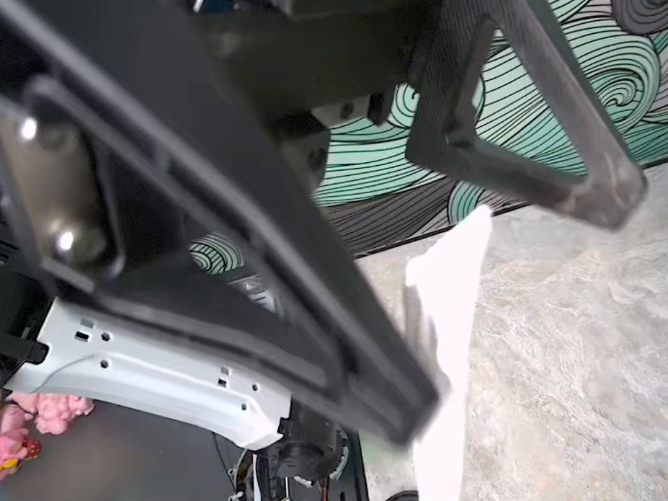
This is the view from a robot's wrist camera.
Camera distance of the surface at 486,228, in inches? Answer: ~3.3 in
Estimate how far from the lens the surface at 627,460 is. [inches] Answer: ~18.5 in
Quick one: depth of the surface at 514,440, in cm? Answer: ~51.9 cm
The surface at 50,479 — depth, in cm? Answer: ~66.6 cm
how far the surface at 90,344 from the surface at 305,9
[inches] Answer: ~12.9 in
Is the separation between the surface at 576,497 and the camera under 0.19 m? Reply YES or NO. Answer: NO
